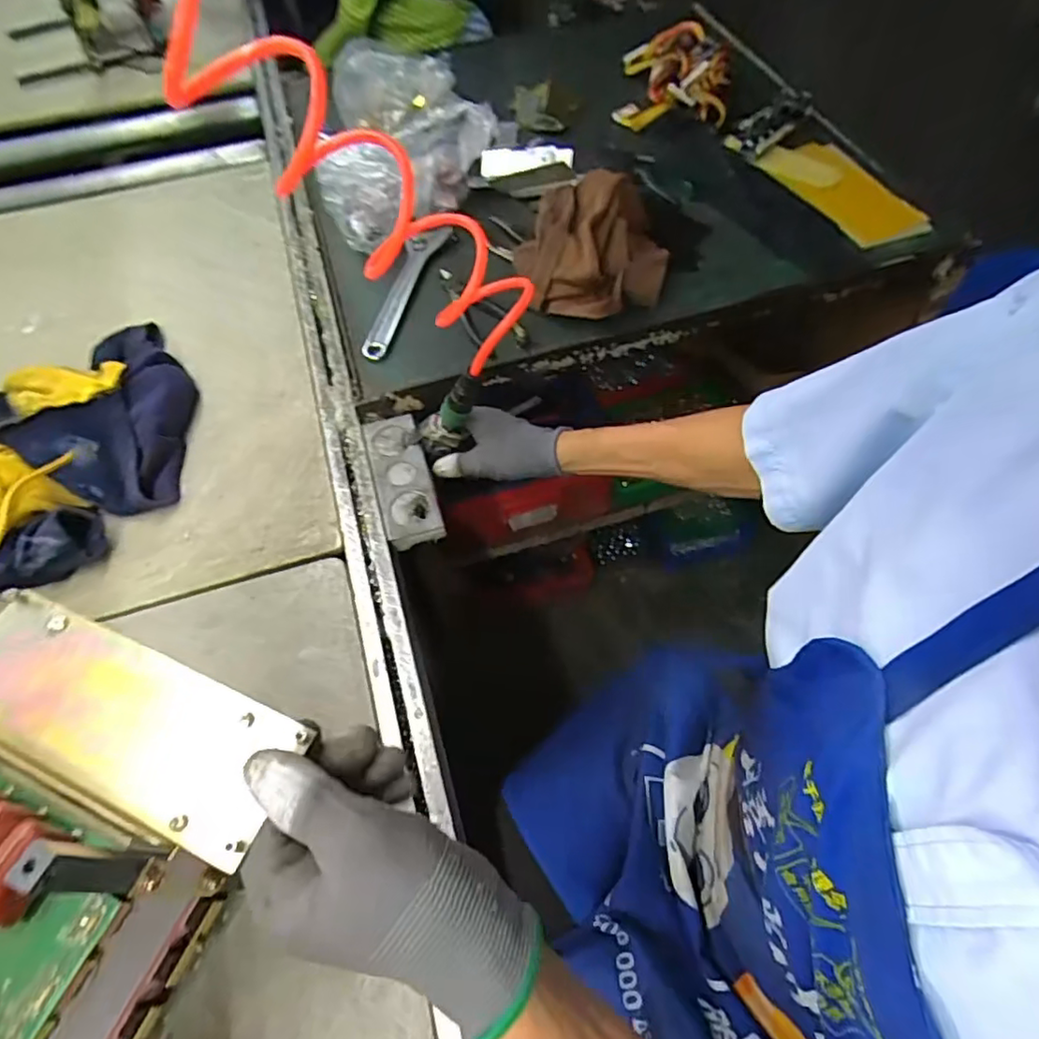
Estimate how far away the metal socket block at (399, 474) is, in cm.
62.8
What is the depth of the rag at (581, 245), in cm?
73.0
